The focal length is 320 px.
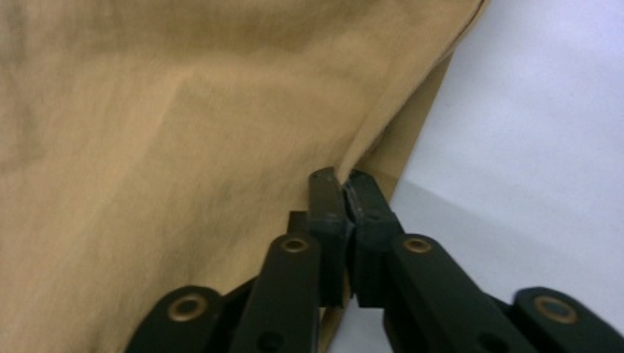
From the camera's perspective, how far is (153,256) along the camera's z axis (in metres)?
0.10

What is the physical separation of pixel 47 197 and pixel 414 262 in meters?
0.12

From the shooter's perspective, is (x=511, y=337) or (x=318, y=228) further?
(x=318, y=228)

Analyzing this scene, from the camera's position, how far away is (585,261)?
0.11 m

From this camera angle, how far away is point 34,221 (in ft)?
0.35

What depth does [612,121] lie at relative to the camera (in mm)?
112

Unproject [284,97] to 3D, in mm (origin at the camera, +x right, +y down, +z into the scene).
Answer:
(-9, -25, 103)

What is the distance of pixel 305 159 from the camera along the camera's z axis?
0.327 feet

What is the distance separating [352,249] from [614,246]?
0.10 m

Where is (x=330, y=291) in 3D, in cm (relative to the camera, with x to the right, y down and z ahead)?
(0.5, 2.8, 7.7)

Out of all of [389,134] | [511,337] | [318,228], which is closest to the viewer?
[511,337]

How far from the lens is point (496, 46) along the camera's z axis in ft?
0.39

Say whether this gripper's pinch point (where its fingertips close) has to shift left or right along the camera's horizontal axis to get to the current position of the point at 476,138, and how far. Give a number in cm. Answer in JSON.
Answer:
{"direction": "right", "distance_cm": 5.1}

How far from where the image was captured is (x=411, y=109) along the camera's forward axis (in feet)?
0.33

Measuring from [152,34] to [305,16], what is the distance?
51 mm

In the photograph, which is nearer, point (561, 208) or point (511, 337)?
point (511, 337)

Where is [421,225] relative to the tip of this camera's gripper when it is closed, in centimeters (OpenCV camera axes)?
(3.1, 1.1, 0.3)

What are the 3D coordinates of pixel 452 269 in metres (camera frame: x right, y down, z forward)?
(0.027, 0.018, 0.061)

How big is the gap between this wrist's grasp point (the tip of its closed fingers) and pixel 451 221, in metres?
0.04

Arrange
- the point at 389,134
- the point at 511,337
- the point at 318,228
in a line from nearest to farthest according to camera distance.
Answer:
the point at 511,337 → the point at 318,228 → the point at 389,134

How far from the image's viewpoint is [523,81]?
11.6cm

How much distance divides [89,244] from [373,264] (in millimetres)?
87

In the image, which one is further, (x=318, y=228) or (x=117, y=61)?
(x=117, y=61)

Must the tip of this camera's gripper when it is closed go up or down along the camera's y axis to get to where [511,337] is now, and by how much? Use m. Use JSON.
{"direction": "down", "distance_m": 0.017}

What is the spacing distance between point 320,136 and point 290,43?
3.3 cm

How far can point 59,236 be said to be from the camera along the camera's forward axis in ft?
0.34
